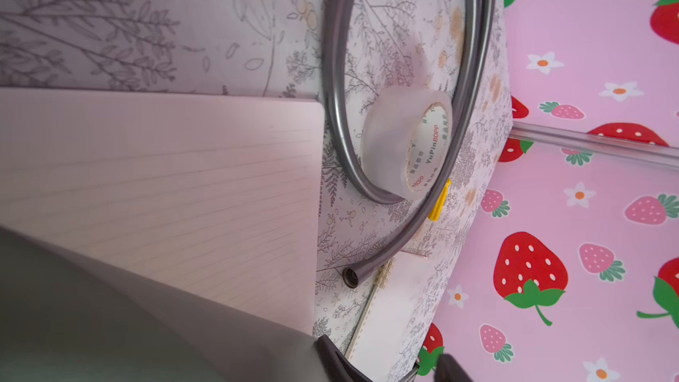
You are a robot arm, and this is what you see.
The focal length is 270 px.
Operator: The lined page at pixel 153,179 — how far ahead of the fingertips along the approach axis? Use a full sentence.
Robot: Projected onto the approach axis, the distance from the fingertips to the lined page at pixel 153,179 comes to 0.062 m.
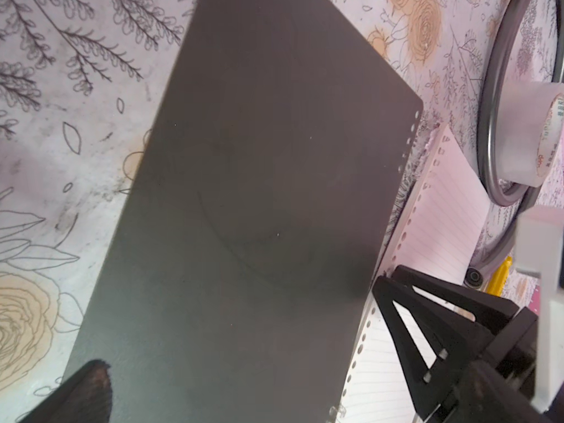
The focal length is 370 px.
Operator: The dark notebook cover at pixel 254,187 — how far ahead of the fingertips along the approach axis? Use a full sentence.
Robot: Projected onto the approach axis, the distance from the fingertips to the dark notebook cover comes to 0.087 m.
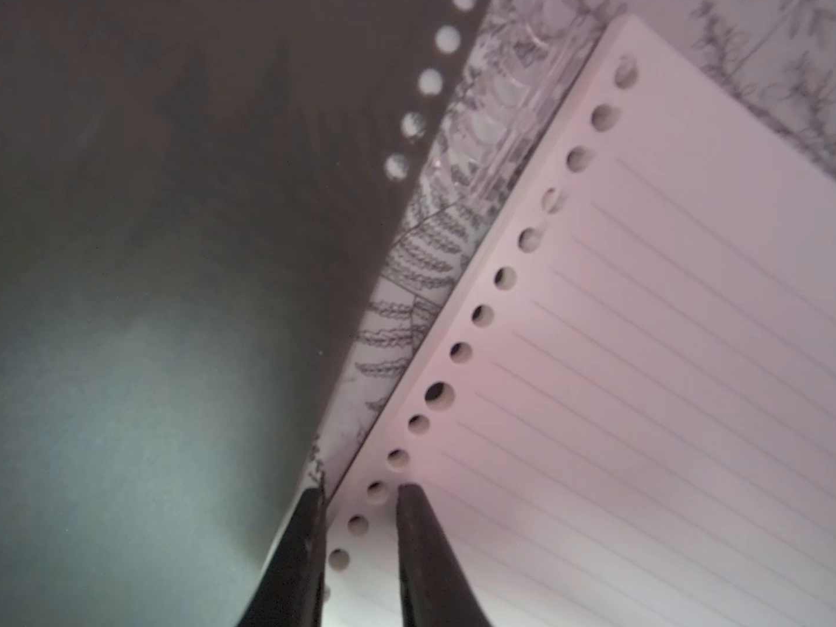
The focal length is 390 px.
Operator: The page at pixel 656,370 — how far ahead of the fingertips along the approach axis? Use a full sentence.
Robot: Projected onto the approach axis, the distance from the fingertips to the page at pixel 656,370 comes to 0.017 m.
